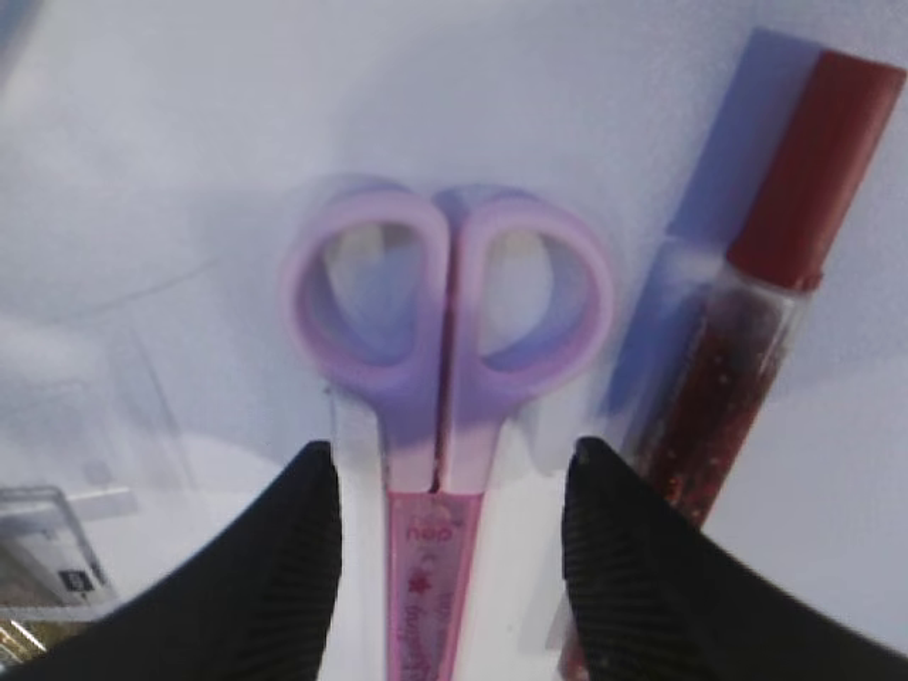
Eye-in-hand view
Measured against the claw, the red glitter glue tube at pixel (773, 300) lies right.
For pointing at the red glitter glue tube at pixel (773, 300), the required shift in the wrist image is up.
